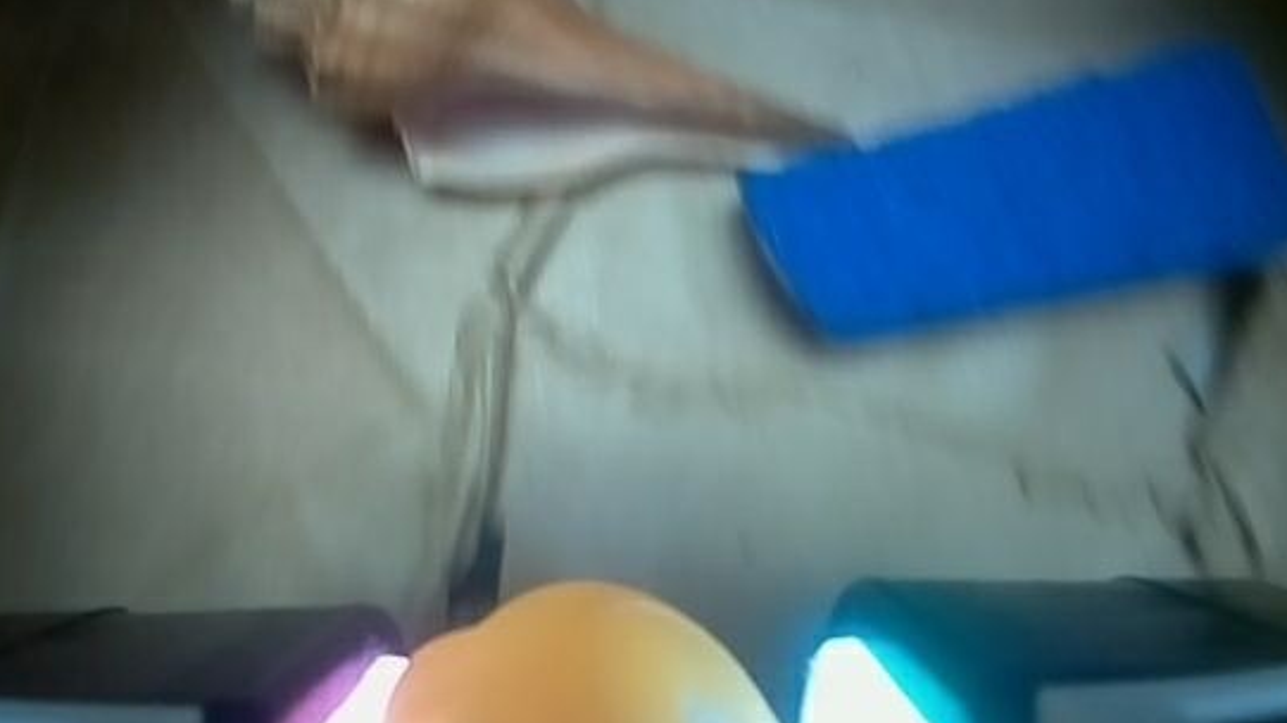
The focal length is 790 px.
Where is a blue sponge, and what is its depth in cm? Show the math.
Position in the image: (1031, 191)
Edge pixels: (778, 278), (1283, 141)
Size in pixels = √((1283 − 778)² + (278 − 141)²) = 523 px
Physical size ≈ 6.6 cm
Distance from the camera = focal length × physical size ÷ size in pixels = 790 × 6.6 ÷ 523 = 10.0 cm
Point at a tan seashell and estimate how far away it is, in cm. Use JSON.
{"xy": [488, 46], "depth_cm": 9.8}
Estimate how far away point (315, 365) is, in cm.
11.8
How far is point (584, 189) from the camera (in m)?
0.12
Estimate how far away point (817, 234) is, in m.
0.10
